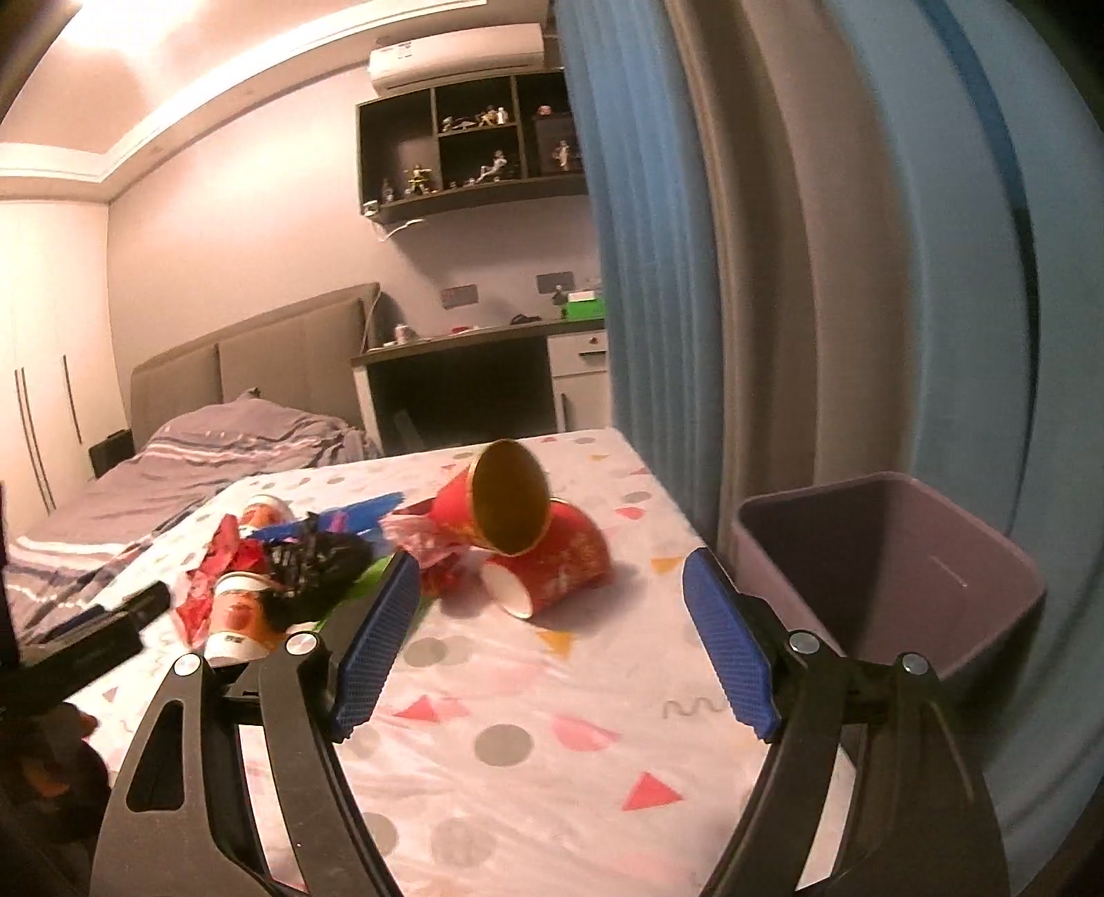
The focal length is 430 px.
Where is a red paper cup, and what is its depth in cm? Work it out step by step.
Position in the image: (569, 559)
Endpoints: (502, 607), (594, 524)
Size in the image = sqrt((594 - 502)^2 + (607 - 524)^2) = 124 px
True size ≈ 9.5 cm
Depth = focal length * true size / size in the image = 430 * 9.5 / 124 = 32.9 cm
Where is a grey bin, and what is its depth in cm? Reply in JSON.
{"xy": [880, 565], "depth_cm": 34.9}
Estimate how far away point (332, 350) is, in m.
1.640
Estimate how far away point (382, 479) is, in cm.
61.5
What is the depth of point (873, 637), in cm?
34.9
